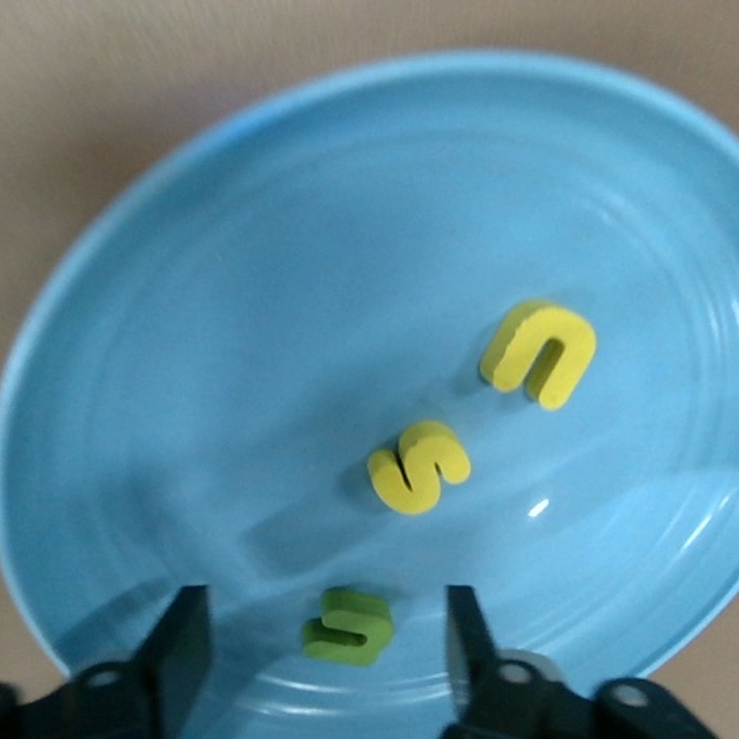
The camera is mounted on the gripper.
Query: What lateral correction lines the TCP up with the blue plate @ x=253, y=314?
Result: Something like 1.5 cm to the left.
